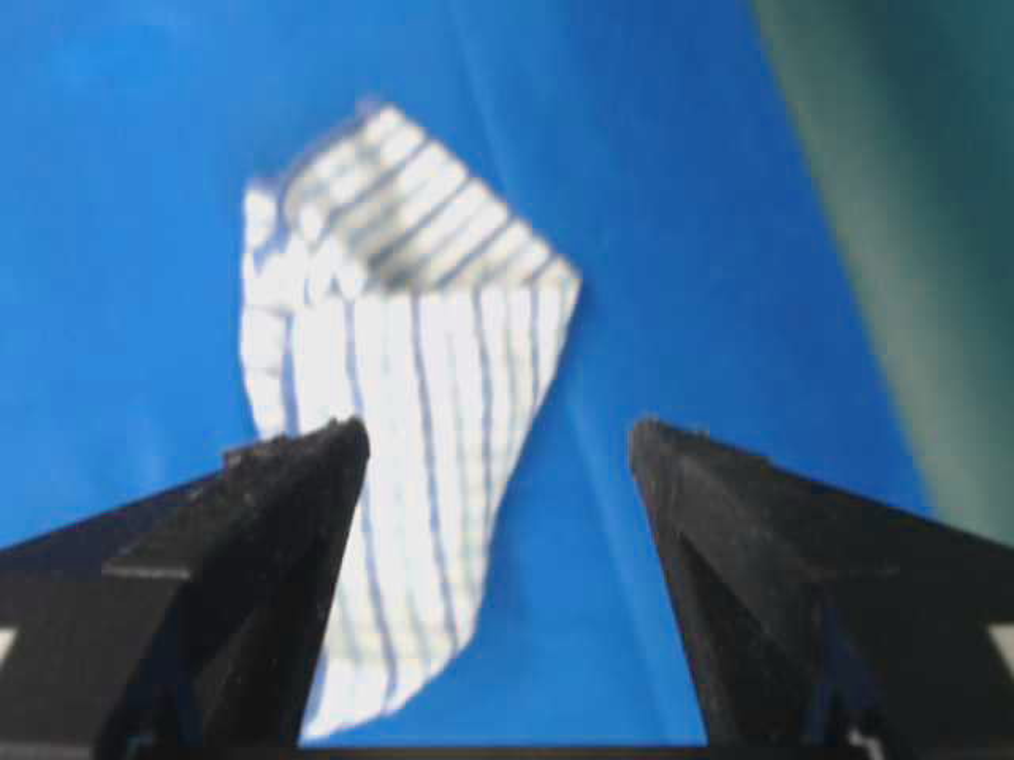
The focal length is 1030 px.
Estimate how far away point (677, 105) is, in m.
0.498
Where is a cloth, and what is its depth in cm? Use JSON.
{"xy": [406, 307], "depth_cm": 44.4}
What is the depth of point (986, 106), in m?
0.430
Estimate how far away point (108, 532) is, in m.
0.095
